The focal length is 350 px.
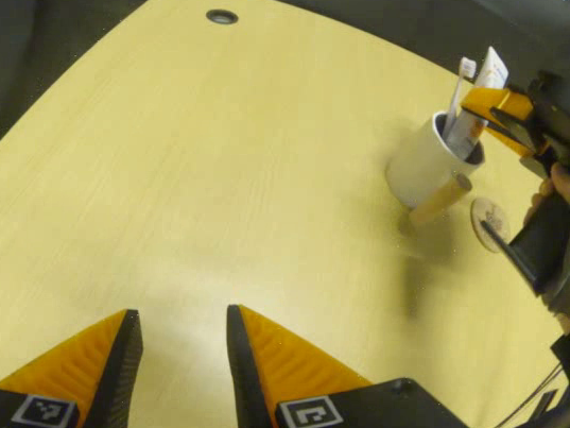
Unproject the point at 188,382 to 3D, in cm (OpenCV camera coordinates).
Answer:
(-7.4, 18.0, 27.0)

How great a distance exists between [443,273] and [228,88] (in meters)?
0.405

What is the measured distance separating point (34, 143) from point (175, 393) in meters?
0.354

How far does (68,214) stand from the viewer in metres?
0.296

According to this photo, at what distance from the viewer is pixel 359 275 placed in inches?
14.49

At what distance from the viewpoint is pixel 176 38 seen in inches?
18.15

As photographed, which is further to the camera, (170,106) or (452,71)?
(452,71)

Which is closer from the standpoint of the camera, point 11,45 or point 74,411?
point 74,411

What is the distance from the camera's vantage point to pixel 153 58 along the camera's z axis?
426mm

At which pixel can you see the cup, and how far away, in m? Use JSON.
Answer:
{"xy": [427, 165], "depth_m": 0.375}

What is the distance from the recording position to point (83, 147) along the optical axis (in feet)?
1.092

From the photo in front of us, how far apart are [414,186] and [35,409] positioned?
1.383ft

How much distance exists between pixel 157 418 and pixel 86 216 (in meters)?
0.244

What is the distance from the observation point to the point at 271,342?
0.127m

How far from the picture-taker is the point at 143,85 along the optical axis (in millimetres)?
399

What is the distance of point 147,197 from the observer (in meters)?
0.333

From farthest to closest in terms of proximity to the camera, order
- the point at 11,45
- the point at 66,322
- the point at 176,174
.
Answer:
the point at 11,45 > the point at 176,174 > the point at 66,322

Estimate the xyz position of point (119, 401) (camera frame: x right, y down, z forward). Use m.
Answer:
(-0.045, 0.071, 0.085)
